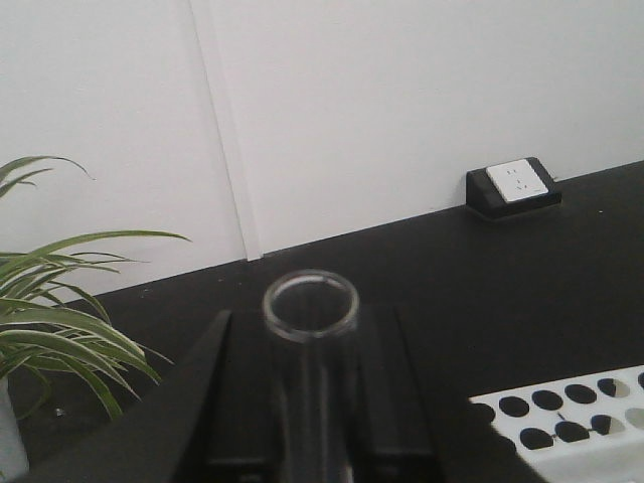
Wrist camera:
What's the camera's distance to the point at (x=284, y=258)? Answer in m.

about 0.875 metres

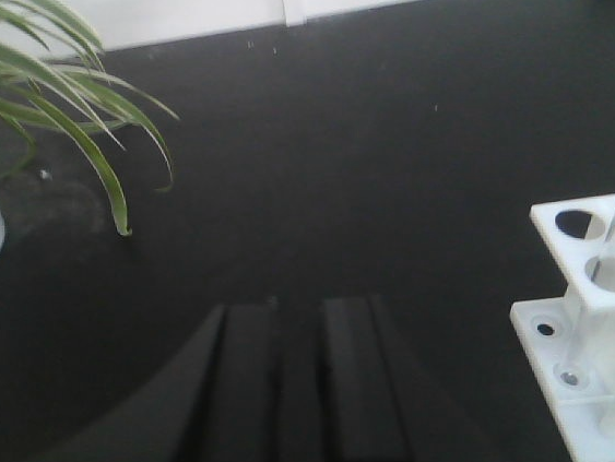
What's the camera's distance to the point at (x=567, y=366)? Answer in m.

about 0.315 metres

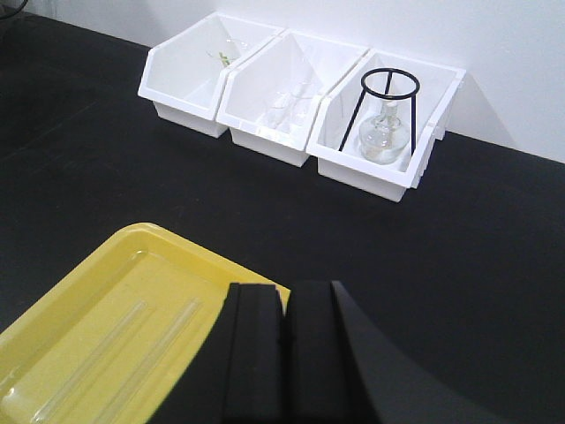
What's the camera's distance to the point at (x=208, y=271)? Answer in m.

about 0.511 metres

